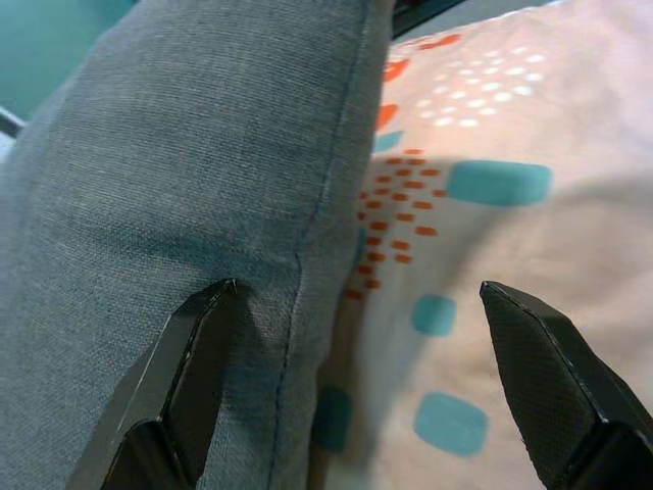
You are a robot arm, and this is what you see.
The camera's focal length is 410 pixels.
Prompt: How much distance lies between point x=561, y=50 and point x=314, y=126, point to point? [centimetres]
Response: 19.4

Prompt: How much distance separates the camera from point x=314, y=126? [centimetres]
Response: 10.9

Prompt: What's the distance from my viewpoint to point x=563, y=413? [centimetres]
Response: 7.6

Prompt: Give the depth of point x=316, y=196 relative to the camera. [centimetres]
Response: 11.0

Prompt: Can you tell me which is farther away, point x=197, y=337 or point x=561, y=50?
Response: point x=561, y=50

